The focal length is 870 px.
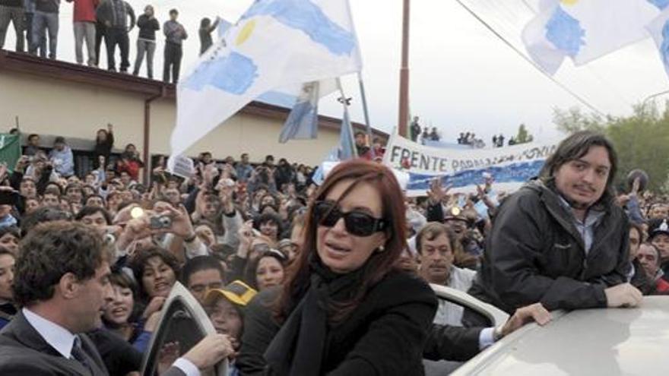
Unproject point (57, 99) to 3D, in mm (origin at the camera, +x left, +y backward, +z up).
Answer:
(5022, -15812, 1612)

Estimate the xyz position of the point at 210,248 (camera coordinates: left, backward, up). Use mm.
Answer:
(973, -6875, -473)

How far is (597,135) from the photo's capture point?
10.9ft

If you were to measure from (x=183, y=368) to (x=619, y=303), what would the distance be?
4.62ft

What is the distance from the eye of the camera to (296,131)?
993 cm

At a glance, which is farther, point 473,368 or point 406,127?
point 406,127

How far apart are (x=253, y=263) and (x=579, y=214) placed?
2.40m

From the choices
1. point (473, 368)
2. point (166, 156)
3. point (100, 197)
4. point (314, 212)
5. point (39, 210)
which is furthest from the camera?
point (166, 156)

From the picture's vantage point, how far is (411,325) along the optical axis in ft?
7.47

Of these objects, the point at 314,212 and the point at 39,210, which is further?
the point at 39,210

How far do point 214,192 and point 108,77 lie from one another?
8.12m

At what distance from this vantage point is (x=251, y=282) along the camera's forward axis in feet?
16.8

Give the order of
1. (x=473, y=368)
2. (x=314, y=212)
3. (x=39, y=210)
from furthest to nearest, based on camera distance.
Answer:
(x=39, y=210)
(x=314, y=212)
(x=473, y=368)

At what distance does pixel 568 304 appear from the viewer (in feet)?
9.23

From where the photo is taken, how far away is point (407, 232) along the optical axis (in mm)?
2475

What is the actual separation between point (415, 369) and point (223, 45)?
526 cm

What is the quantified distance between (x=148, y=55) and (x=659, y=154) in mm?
44549

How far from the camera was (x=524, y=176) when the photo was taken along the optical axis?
10.6 meters

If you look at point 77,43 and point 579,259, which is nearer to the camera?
point 579,259

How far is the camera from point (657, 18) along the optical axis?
20.1 feet

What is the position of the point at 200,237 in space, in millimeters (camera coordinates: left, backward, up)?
(1066, -6930, -392)

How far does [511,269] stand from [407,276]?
0.84 metres

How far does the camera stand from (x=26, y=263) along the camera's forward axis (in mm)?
2883
